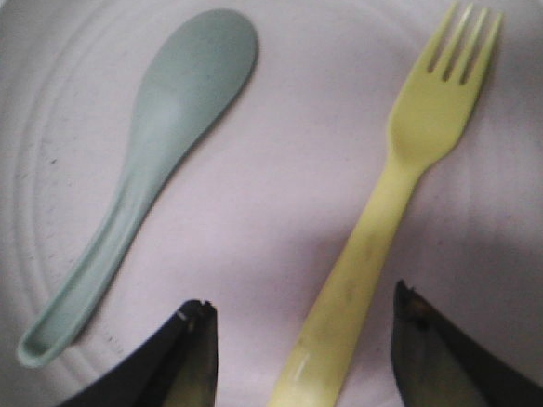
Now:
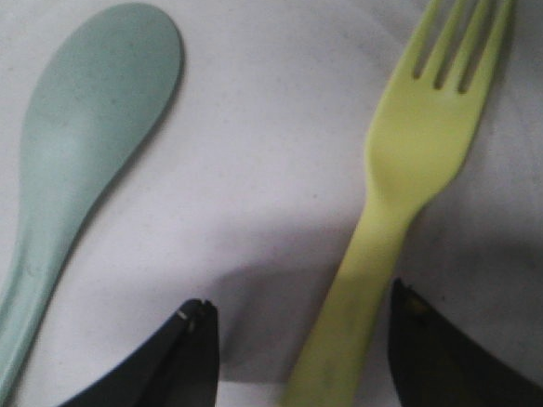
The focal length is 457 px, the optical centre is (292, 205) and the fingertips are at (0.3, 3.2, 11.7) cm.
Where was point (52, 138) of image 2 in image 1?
[161, 100]
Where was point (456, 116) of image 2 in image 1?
[457, 101]
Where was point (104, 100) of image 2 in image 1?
[202, 75]
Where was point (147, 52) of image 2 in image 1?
[233, 44]
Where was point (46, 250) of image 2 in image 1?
[142, 189]
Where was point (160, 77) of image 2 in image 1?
[240, 63]
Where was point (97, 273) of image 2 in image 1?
[176, 212]
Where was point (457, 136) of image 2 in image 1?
[457, 115]
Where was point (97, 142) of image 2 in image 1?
[193, 106]
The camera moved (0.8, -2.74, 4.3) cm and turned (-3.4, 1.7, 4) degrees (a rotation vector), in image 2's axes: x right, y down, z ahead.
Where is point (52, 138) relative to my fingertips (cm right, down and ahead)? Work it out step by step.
Same point in image 1: (161, 100)
Lens distortion: small
Corrected for the turn = (161, 100) rotated by (3.4, -1.7, -4) degrees = (136, 80)
Parallax in x = 136 − 52 = 84 px
Pixels from centre = 136 − 292 = -156 px
Depth = (focal length × move right − pixels from centre × move ahead) / parallax = (457 × 0.8 − (-156) × 4.3) / 84 = (365.6 − (-670.8)) / 84 = 1036.4 / 84 = 12.3 cm
Right of the camera = (x − centre x) × depth / focal length = (52 − 292) × 12.3 / 457 = -6.5 cm
Down from the camera = (y − centre y) × depth / focal length = (138 − 205) × 12.3 / 457 = -1.8 cm
From the fingertips = (right, down, depth) − fingertips = (-6.5, -1.8, 12.3) − (0.3, 3.2, 11.7) = (-6.8, -5.0, 0.6) cm
Between the fingers? no
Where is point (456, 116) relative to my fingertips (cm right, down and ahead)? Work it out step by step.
Same point in image 1: (457, 101)
Lens distortion: small
Corrected for the turn = (457, 101) rotated by (3.4, -1.7, -4) degrees = (436, 62)
Parallax in y = 62 − 116 = -54 px
Pixels from centre = 62 − 205 = -143 px
Depth = (focal length × move down − pixels from centre × move ahead) / parallax = (457 × (-2.74) − (-143) × 4.3) / (-54) = (-1252.18 − (-614.9)) / (-54) = -637.28 / (-54) = 11.8 cm
Right of the camera = (x − centre x) × depth / focal length = (456 − 292) × 11.8 / 457 = 4.2 cm
Down from the camera = (y − centre y) × depth / focal length = (116 − 205) × 11.8 / 457 = -2.3 cm
From the fingertips = (right, down, depth) − fingertips = (4.2, -2.3, 11.8) − (0.3, 3.2, 11.7) = (3.9, -5.5, 0.1) cm
Between the fingers? no
